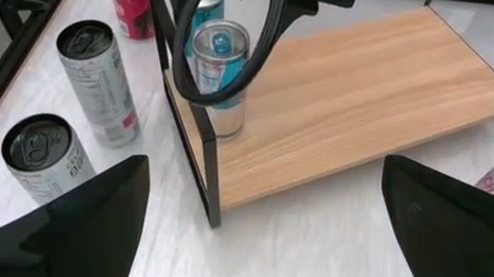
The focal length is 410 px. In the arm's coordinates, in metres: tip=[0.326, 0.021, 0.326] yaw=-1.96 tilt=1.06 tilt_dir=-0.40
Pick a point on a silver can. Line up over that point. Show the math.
Silver can: at (46, 158)
Spot straight below the gripper: below the picture
Offset right in the picture: about -0.145 m
Offset up in the picture: about 0.114 m
Picture right, in the arm's axes = (cos(yaw), sin(yaw)) = (cos(-1.96), sin(-1.96)) = (-0.379, -0.925)
Picture up, in the arm's axes = (-sin(yaw), cos(yaw)) = (0.925, -0.379)
Move = offset right * picture right + offset up * picture up = -0.145 * (-0.379, -0.925) + 0.114 * (0.925, -0.379) = (0.160, 0.091) m
Target = tip + move = (0.326, 0.021) + (0.160, 0.091) = (0.486, 0.112) m
Length of the move = sqrt(0.160^2 + 0.091^2) = 0.184 m
Lined up to begin with (within 0.02 m)? 0.184 >= 0.02, so no
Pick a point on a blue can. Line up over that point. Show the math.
Blue can: at (212, 8)
Spot straight below the gripper: below the picture
Offset right in the picture: about -0.020 m
Offset up in the picture: about 0.267 m
Picture right, in the arm's axes = (cos(yaw), sin(yaw)) = (cos(-1.96), sin(-1.96)) = (-0.379, -0.925)
Picture up, in the arm's axes = (-sin(yaw), cos(yaw)) = (0.925, -0.379)
Move = offset right * picture right + offset up * picture up = -0.020 * (-0.379, -0.925) + 0.267 * (0.925, -0.379) = (0.255, -0.083) m
Target = tip + move = (0.326, 0.021) + (0.255, -0.083) = (0.581, -0.062) m
Length of the move = sqrt(0.255^2 + (-0.083)^2) = 0.268 m
Lined up to begin with (within 0.02 m)? 0.268 >= 0.02, so no
